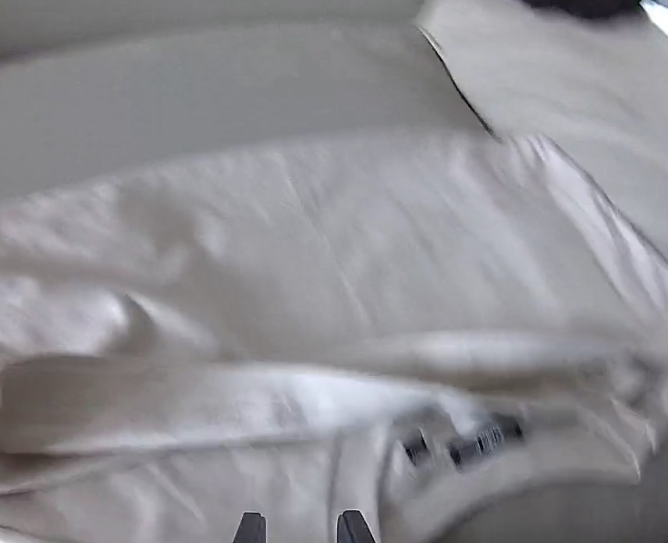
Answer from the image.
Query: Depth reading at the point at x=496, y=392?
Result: 10 in
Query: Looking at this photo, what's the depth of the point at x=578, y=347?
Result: 11 in
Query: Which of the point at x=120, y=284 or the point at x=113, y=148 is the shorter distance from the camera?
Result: the point at x=120, y=284
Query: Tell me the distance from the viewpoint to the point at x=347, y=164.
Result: 16 in
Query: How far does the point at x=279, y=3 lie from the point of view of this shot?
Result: 23 in
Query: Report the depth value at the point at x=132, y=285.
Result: 11 in
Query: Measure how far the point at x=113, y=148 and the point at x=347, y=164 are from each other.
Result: 6 in
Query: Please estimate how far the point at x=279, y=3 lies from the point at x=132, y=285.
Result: 17 in
